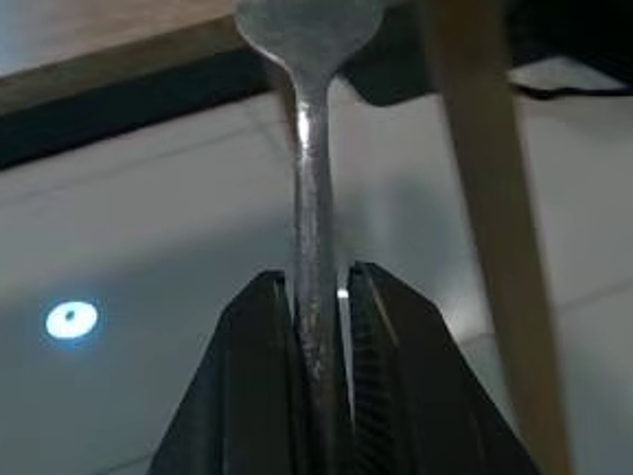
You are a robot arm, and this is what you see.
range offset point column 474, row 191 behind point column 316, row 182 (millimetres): 413
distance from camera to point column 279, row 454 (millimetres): 75
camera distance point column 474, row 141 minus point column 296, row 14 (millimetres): 377
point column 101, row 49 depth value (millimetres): 300
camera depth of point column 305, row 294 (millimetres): 95
